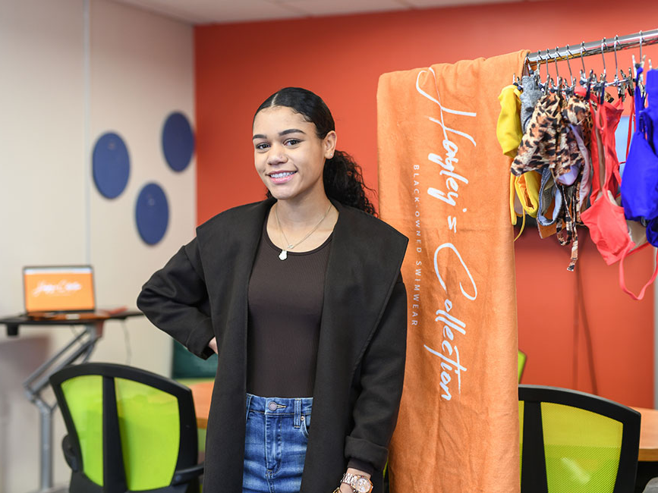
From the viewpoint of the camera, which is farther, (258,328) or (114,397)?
(114,397)

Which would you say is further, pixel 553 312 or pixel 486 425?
pixel 553 312

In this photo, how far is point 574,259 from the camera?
1534 millimetres

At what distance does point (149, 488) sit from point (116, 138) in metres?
2.66

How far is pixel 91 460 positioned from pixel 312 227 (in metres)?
1.21

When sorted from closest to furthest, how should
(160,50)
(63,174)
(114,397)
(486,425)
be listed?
(486,425) < (114,397) < (63,174) < (160,50)

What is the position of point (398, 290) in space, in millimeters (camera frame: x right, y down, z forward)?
(170, 106, 1833)

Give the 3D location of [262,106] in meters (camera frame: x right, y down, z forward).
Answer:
(-0.17, -0.35, 1.87)

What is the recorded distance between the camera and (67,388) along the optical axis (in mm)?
2488

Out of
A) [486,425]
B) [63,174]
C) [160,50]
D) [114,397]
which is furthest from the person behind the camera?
[160,50]

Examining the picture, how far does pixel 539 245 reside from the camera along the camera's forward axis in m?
4.28

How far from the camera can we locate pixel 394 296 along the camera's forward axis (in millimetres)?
1828

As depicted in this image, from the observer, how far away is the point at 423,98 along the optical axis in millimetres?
1930

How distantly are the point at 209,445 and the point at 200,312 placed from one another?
0.41 meters

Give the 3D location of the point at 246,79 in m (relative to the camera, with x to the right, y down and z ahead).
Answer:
(-0.55, -1.12, 5.02)

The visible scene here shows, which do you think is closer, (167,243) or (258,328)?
(258,328)

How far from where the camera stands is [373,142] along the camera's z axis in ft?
15.2

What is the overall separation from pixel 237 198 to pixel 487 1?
2.04 meters

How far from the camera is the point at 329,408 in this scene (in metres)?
1.74

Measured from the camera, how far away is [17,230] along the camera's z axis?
391cm

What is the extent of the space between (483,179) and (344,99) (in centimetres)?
301

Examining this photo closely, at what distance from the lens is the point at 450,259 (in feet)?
6.17

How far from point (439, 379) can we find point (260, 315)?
0.48 meters
